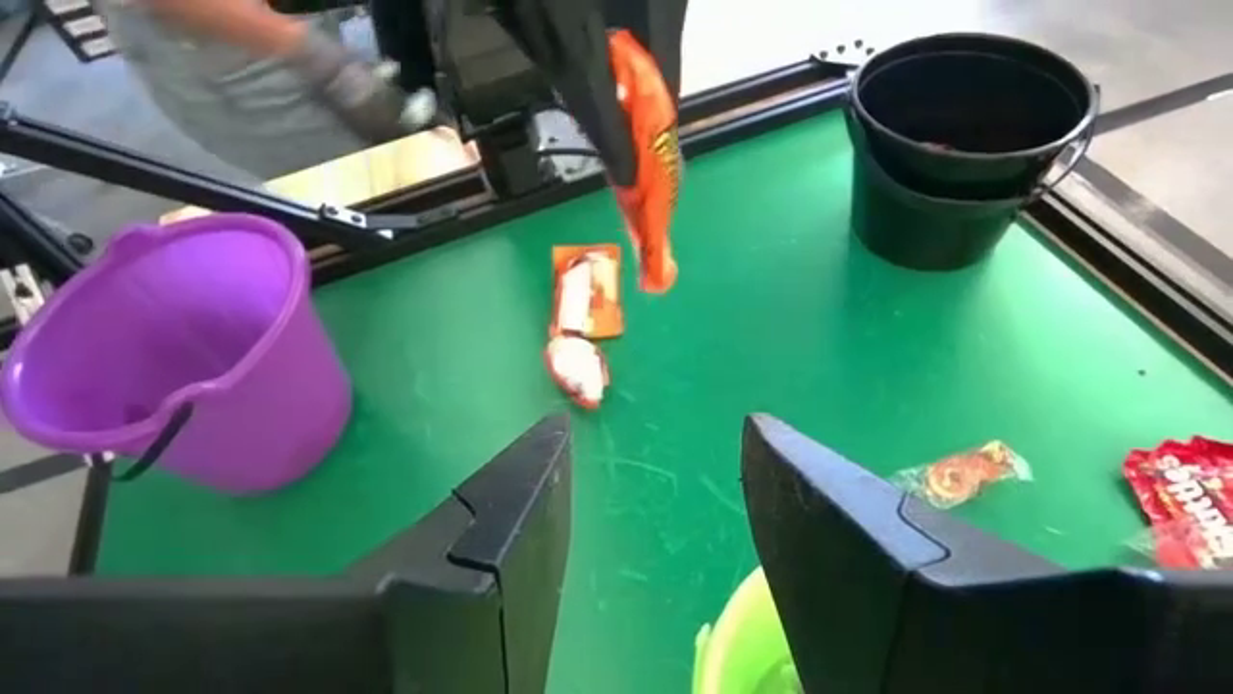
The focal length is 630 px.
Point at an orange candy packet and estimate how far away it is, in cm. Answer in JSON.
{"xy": [648, 199], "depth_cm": 20.3}
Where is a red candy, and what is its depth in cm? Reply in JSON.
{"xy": [1180, 475], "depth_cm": 34.4}
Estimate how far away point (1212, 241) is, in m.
1.47
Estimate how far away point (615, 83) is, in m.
0.19
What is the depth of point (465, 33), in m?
0.44
